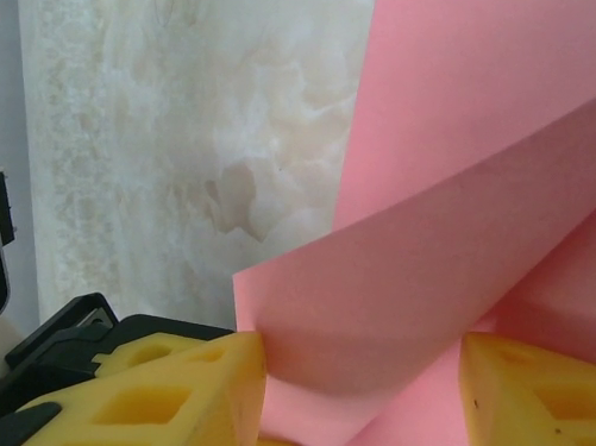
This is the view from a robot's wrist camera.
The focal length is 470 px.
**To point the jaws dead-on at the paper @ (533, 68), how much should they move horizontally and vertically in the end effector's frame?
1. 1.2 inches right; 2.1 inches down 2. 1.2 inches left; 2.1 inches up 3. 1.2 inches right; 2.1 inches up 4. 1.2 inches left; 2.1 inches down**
3

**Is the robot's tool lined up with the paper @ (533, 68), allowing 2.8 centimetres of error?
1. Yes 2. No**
2

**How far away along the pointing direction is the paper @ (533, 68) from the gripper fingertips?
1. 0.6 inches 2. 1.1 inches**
1

